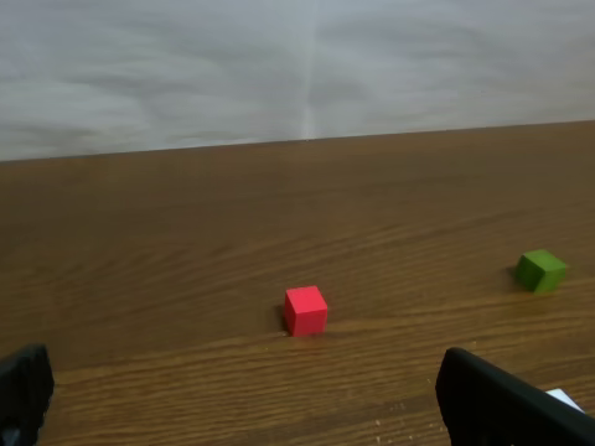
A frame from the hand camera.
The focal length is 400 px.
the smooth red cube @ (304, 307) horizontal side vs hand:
Right
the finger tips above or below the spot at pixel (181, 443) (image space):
Above
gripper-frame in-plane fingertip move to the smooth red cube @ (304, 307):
Right: 4 cm / down: 12 cm
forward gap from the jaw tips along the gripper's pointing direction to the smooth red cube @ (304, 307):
17 cm
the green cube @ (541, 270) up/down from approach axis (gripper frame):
Down: 12 cm
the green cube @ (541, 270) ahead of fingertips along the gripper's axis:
24 cm
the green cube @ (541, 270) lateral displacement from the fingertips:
Right: 25 cm
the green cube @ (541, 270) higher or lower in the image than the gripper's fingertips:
Higher
